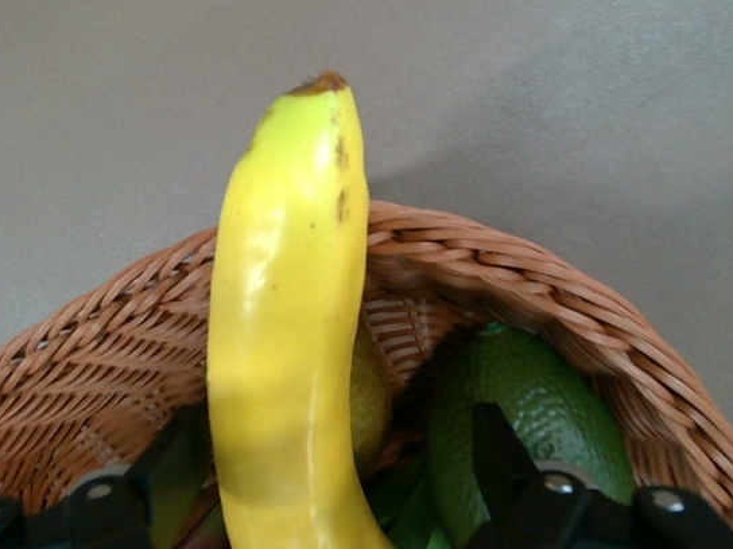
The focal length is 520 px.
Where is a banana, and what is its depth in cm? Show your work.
Pixel: (290, 307)
Edge pixels: (209, 312), (361, 310)
Size in pixels = √((361 − 209)² + (312 − 310)²) = 152 px
Real size ≈ 3.6 cm
Depth = focal length × real size ÷ size in pixels = 520 × 3.6 ÷ 152 = 12.3 cm
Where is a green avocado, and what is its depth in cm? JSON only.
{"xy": [542, 409], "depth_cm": 14.8}
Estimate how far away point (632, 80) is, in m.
0.198
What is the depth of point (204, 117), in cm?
22.7
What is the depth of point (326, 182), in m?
0.111
